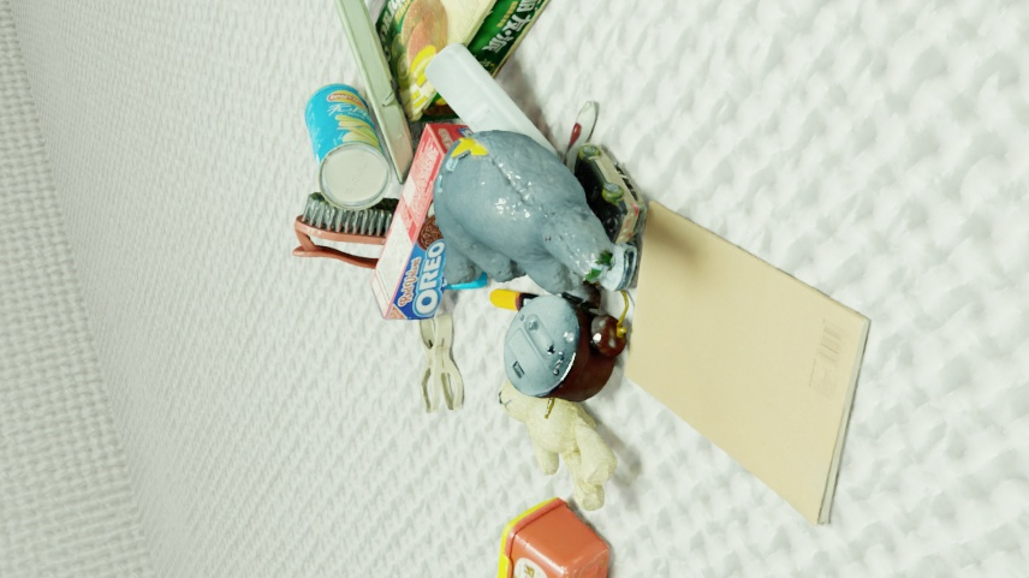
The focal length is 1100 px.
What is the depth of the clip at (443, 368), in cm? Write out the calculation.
Edge pixels: (438, 314), (451, 410)
Physical size parallel to the image plane ≈ 9.9 cm
Apparent size = sqrt((451 - 438)^2 + (410 - 314)^2) = 97 px
Distance = focal length * physical size / apparent size = 1100 * 9.9 / 97 = 112.3 cm
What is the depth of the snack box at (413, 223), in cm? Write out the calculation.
Edge pixels: (428, 123), (404, 319)
Physical size parallel to the image plane ≈ 18.9 cm
Apparent size = sqrt((428 - 404)^2 + (319 - 123)^2) = 197 px
Distance = focal length * physical size / apparent size = 1100 * 18.9 / 197 = 105.5 cm
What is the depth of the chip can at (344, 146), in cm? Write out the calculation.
Edge pixels: (336, 83), (362, 209)
Physical size parallel to the image plane ≈ 13.2 cm
Apparent size = sqrt((362 - 336)^2 + (209 - 83)^2) = 129 px
Distance = focal length * physical size / apparent size = 1100 * 13.2 / 129 = 112.6 cm
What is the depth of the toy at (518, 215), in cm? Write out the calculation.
Edge pixels: (446, 255), (625, 256)
Physical size parallel to the image plane ≈ 14.2 cm
Apparent size = sqrt((625 - 446)^2 + (256 - 255)^2) = 179 px
Distance = focal length * physical size / apparent size = 1100 * 14.2 / 179 = 87.3 cm
